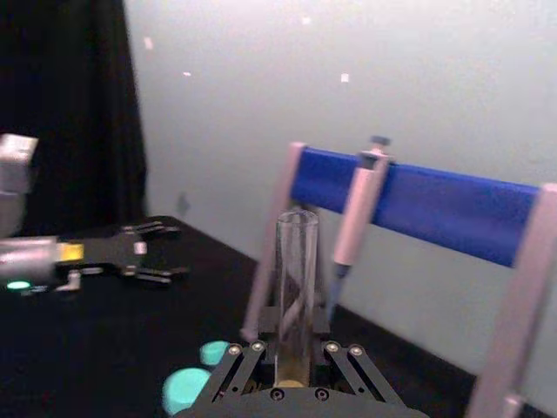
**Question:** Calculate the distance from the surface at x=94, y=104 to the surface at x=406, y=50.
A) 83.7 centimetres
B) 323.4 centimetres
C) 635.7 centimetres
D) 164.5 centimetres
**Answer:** A

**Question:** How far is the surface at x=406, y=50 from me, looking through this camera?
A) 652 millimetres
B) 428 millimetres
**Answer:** B

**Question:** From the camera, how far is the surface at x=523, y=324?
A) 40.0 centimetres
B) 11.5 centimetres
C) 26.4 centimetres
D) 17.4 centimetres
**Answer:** C

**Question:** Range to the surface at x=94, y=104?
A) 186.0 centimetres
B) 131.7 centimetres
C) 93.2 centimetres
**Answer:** C

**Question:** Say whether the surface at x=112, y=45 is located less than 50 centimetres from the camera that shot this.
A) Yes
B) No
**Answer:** B

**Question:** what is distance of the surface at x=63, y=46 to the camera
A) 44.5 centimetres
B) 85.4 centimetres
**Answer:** B

